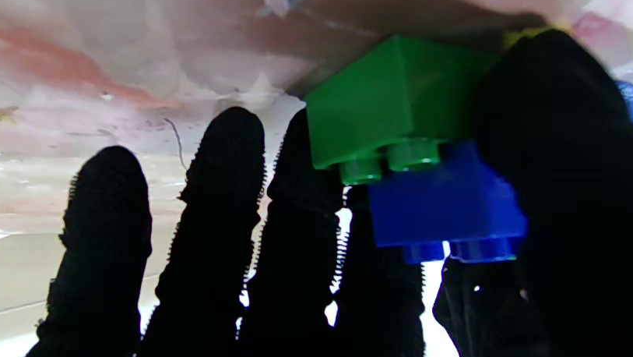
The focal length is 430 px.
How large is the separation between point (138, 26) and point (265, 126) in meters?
0.055

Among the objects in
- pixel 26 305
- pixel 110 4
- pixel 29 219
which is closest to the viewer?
pixel 110 4

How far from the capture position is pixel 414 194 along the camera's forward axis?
0.090 m

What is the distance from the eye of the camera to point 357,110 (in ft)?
0.285

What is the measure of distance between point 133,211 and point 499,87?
82 millimetres

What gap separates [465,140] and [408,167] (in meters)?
0.011

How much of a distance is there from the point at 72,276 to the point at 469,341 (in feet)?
0.614

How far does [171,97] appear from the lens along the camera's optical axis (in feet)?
0.323

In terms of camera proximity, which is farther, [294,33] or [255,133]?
[255,133]

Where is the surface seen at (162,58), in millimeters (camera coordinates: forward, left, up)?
(79, 30, 23)

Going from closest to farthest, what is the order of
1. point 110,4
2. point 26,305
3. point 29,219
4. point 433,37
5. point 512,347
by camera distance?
point 110,4 → point 433,37 → point 512,347 → point 29,219 → point 26,305

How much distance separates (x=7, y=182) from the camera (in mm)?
162

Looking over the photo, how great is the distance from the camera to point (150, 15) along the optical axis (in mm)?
65

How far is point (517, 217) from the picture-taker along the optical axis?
3.20 inches

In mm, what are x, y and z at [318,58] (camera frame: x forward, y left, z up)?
(84, 0, 24)

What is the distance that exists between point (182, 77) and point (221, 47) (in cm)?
1.6

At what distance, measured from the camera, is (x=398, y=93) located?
0.078 m

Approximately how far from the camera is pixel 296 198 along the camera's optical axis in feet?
0.341

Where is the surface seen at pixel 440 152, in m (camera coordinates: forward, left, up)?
(0.085, -0.023, 0.005)

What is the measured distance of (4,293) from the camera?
336 mm

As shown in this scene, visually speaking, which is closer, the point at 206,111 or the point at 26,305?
the point at 206,111

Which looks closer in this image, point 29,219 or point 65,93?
point 65,93
